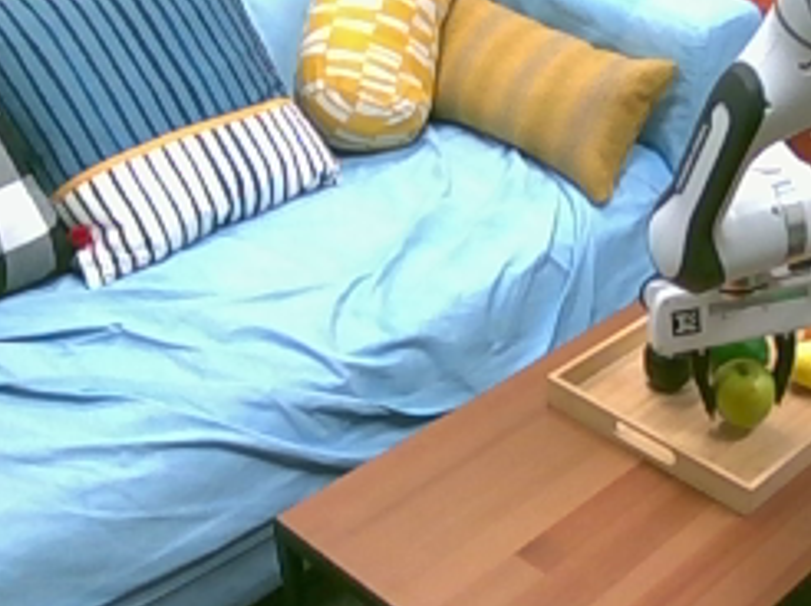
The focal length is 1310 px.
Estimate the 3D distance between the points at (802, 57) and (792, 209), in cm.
19.9
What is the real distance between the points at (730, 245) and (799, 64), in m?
0.196
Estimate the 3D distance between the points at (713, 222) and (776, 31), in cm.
17.7
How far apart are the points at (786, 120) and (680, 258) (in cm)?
18.1
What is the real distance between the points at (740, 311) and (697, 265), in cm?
20.7
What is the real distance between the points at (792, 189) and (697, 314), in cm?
20.9
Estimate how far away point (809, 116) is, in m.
1.063
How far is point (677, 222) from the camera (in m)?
1.190
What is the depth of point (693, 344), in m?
1.390
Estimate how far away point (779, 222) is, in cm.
120.1
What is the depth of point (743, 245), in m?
1.189
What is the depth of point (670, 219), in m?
1.200
